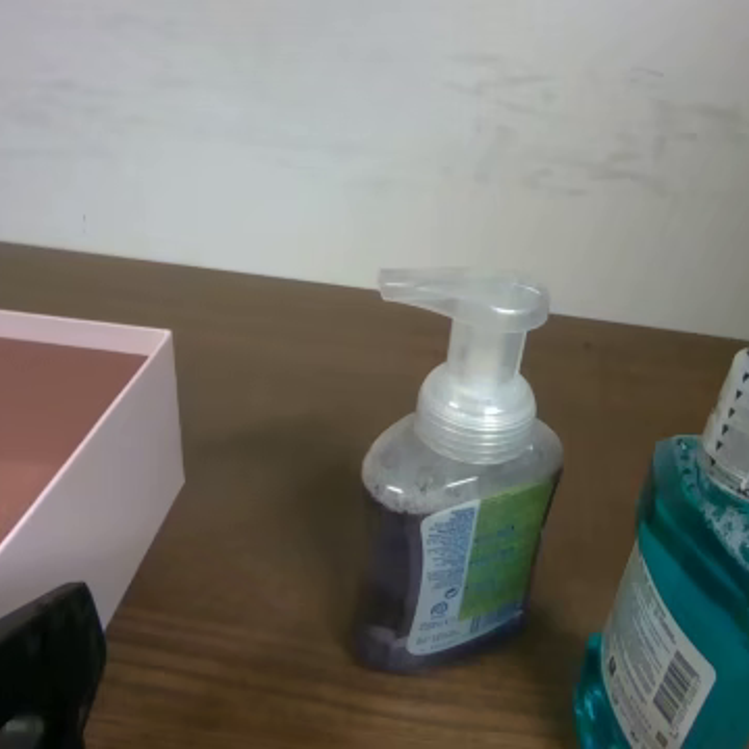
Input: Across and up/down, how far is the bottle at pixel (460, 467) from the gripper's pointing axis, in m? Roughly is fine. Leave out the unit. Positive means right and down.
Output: [0.01, 0.05]
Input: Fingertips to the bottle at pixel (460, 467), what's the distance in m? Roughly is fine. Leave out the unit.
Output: 0.14
